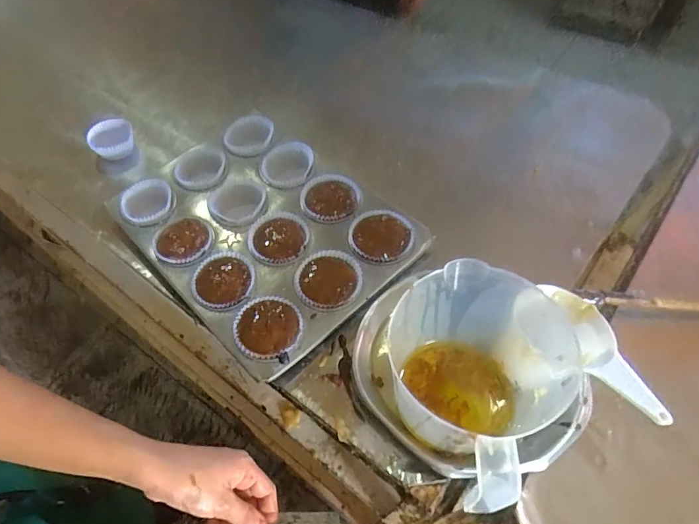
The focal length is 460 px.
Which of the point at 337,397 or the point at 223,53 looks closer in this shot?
the point at 337,397

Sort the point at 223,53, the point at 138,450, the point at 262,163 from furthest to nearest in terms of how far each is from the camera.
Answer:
the point at 223,53 > the point at 262,163 > the point at 138,450

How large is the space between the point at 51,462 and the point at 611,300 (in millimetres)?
539

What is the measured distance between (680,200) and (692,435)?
27.1 centimetres

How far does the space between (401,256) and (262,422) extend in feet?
1.95

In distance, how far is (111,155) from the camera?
2.068 feet

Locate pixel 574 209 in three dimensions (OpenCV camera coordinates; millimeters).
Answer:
(261, -61, 613)

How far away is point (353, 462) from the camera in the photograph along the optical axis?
2.162 feet

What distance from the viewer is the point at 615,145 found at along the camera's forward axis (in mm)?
642

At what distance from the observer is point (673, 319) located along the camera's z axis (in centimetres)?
52.0

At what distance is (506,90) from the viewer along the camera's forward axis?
2.361 feet

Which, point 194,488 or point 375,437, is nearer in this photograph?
point 194,488

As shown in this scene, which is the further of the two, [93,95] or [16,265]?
[16,265]

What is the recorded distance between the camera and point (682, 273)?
0.55 meters

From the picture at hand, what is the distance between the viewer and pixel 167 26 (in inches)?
38.65

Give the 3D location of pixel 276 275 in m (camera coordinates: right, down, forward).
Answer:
(-0.086, 0.016, 0.513)

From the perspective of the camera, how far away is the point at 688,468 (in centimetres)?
43.3

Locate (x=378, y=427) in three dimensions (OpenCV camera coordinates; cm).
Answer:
(2.3, 15.9, 44.2)

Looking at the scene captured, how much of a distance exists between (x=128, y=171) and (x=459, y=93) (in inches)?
19.28

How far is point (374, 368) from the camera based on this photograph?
1.549 ft

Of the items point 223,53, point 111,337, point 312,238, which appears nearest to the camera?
point 312,238

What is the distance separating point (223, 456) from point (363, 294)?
0.706 ft

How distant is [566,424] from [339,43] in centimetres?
82.7
